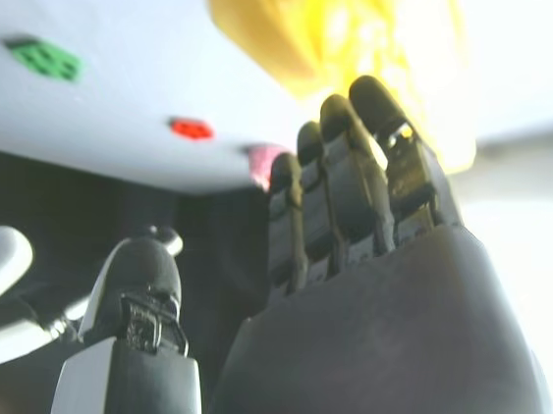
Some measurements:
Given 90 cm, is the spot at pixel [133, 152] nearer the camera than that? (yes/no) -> Yes
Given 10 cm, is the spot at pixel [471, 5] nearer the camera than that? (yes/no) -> No
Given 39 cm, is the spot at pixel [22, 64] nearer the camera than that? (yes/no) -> Yes
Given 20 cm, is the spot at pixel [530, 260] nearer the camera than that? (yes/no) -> No
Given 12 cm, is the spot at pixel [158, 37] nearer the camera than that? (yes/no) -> No
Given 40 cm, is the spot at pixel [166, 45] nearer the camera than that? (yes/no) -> Yes
